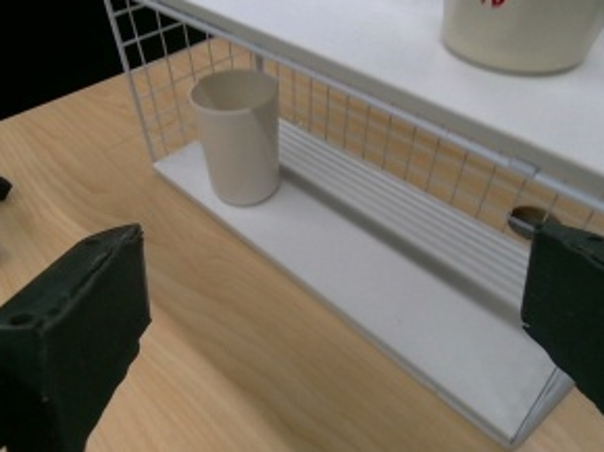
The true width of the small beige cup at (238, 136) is 66 mm.
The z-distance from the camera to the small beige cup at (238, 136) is 365 mm.
